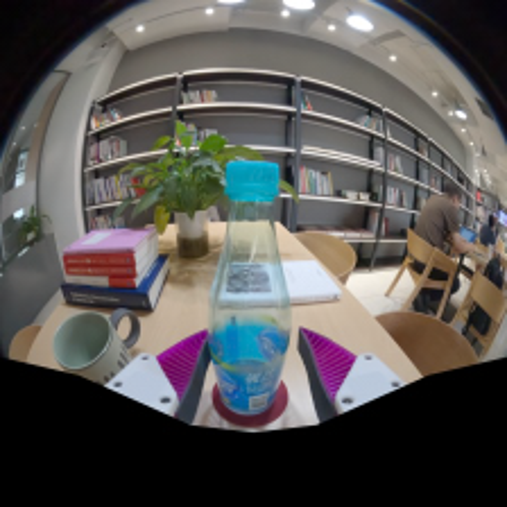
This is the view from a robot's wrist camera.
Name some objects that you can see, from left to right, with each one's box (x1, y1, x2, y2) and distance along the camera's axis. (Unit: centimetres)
blue book: [61, 256, 170, 310], 29.5 cm
pink book: [63, 226, 156, 256], 31.4 cm
red book: [63, 233, 158, 267], 28.4 cm
red book: [66, 265, 138, 278], 28.1 cm
green potted plant: [113, 122, 263, 258], 37.2 cm
clear plastic bottle: [208, 161, 292, 416], 11.1 cm
dark red coaster: [213, 380, 287, 428], 16.6 cm
white notebook: [283, 260, 342, 303], 40.8 cm
wooden chair: [294, 231, 358, 285], 79.0 cm

